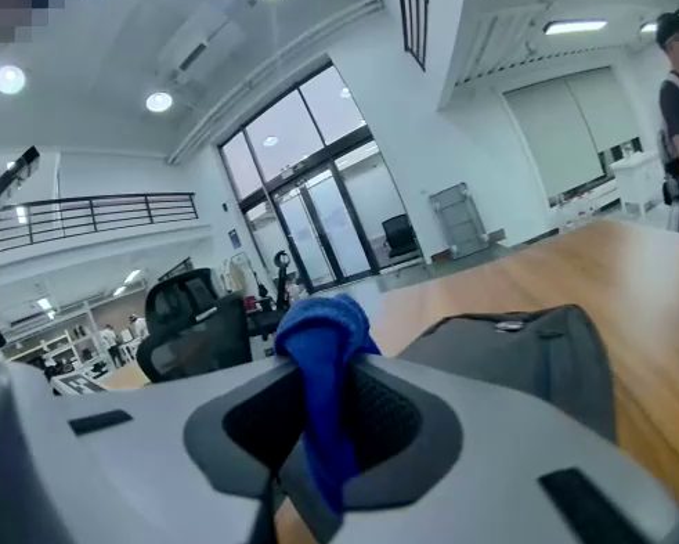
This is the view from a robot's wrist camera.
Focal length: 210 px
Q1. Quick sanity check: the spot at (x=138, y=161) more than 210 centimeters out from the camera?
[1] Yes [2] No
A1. 1

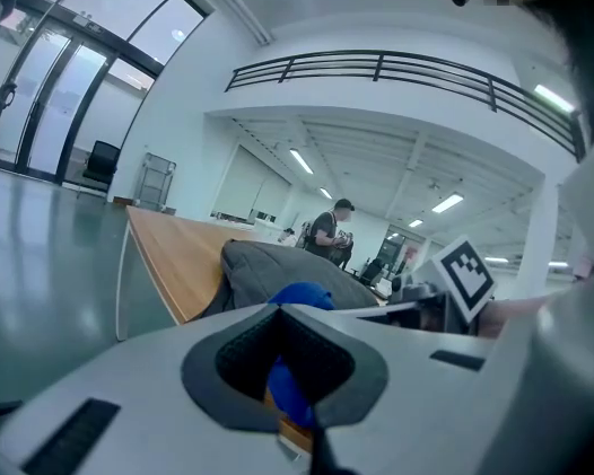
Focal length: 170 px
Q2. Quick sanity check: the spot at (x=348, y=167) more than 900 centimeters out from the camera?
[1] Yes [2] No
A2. 2

